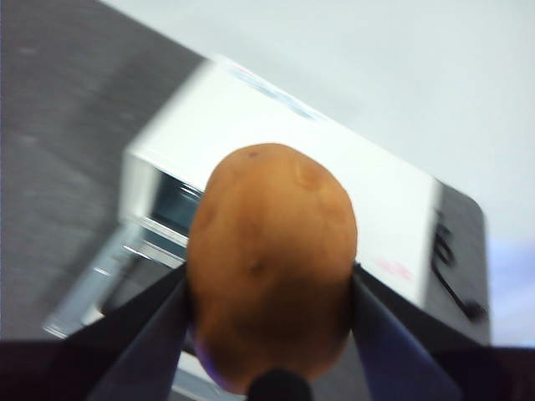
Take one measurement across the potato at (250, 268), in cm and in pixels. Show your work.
Real span ≈ 4.9 cm
Edge pixels: (187, 268), (351, 268)
Apparent span = 351 − 187 = 164 px
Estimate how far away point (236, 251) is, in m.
0.10
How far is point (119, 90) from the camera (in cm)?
65.7
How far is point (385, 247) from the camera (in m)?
0.45
